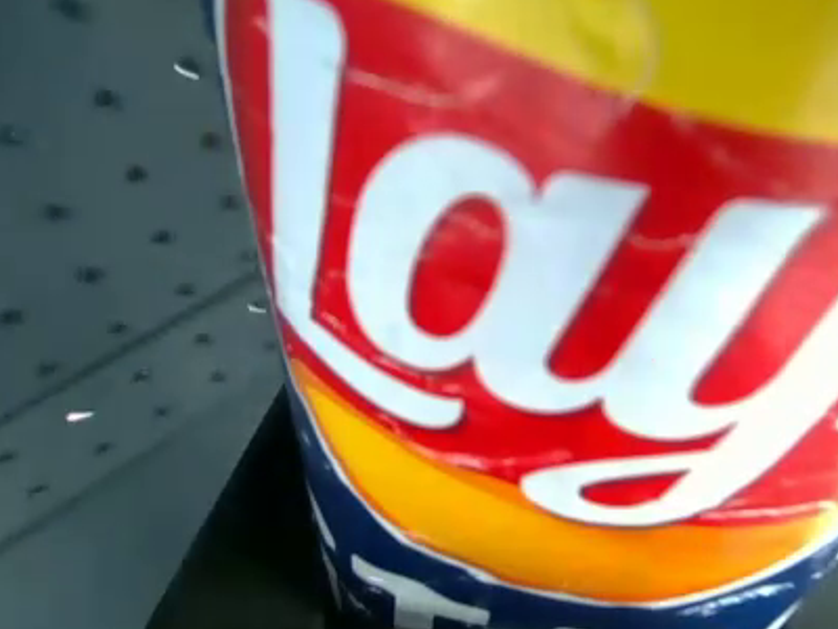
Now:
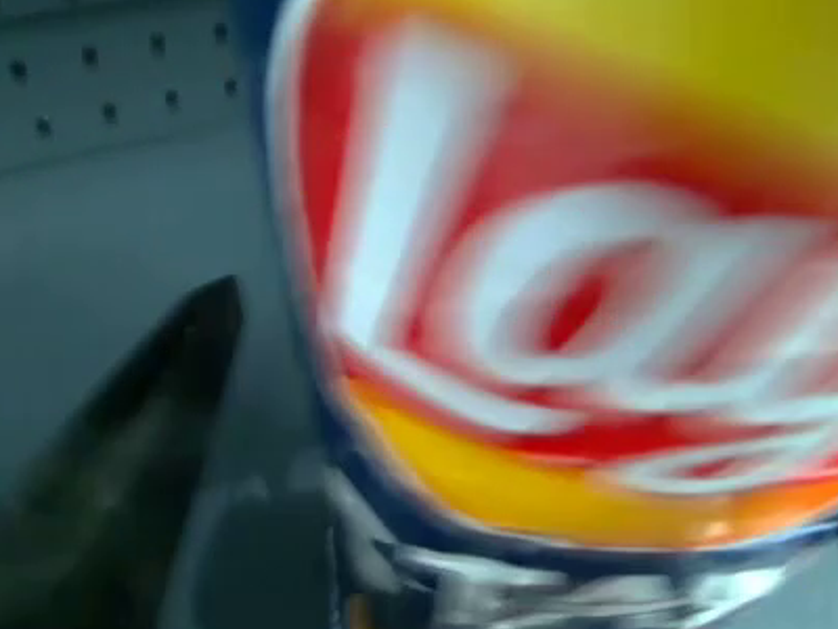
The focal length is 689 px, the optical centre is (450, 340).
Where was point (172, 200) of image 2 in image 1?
[137, 586]
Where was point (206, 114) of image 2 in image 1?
[144, 450]
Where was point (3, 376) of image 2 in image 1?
out of view
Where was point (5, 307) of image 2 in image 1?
out of view
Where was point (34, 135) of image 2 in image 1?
out of view
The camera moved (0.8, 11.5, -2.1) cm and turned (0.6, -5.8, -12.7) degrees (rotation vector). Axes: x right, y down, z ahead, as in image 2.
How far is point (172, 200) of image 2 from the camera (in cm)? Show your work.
Match in image 1: (137, 586)
Lens distortion: small
Corrected for the turn = (137, 586) rotated by (-0.6, 5.8, 12.7) degrees = (172, 519)
Parallax in y = 519 - 200 = 319 px
Pixels from centre = 519 - 340 = 179 px
Depth = (focal length × move down - pixels from centre × move ahead) / parallax = (689 × 11.5 - 179 × (-2.1)) / 319 = (7923.5 - (-375.9)) / 319 = 8299.4 / 319 = 26.0 cm
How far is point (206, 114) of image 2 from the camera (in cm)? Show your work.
Match in image 1: (144, 450)
Lens distortion: small
Corrected for the turn = (144, 450) rotated by (-0.6, 5.8, 12.7) degrees = (207, 393)
Parallax in y = 393 - 114 = 279 px
Pixels from centre = 393 - 340 = 53 px
Depth = (focal length × move down - pixels from centre × move ahead) / parallax = (689 × 11.5 - 53 × (-2.1)) / 279 = (7923.5 - (-111.3)) / 279 = 8034.8 / 279 = 28.8 cm
